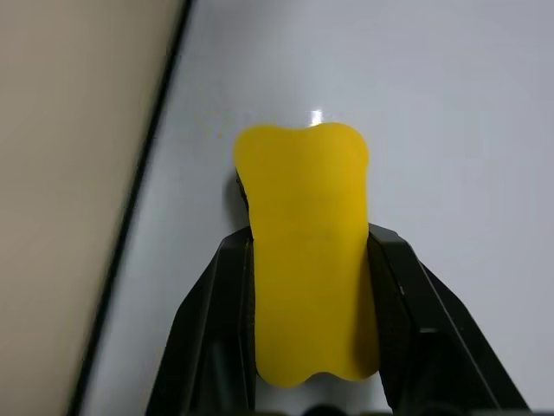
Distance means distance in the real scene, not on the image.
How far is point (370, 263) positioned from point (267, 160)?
0.037 meters

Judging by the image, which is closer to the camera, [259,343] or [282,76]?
[259,343]

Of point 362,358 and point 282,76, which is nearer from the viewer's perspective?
point 362,358

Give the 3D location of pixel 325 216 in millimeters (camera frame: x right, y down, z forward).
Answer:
(13, 2, 87)

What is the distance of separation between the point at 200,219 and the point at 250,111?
0.140 feet

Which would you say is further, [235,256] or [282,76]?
[282,76]

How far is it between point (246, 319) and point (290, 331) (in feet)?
0.069

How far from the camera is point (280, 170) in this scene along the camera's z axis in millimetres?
90

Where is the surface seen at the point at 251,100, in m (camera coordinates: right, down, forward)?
(-0.007, -0.038, 0.121)

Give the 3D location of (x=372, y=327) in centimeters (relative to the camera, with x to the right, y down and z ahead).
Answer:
(2.4, 2.9, 8.2)

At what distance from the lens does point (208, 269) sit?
0.076m

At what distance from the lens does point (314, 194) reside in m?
0.088

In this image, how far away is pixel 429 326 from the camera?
6.2 cm

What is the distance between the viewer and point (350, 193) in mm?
89

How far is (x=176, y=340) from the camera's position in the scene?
0.062 m

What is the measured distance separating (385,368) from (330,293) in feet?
0.066

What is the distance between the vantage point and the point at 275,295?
8.3 cm

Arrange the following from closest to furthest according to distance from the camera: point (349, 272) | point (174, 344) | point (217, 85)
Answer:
point (174, 344) → point (349, 272) → point (217, 85)

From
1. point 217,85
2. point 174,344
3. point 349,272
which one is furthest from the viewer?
point 217,85

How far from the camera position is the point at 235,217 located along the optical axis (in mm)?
107

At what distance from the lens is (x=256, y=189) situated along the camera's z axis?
3.51 inches

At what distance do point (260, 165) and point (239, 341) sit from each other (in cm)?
4.6
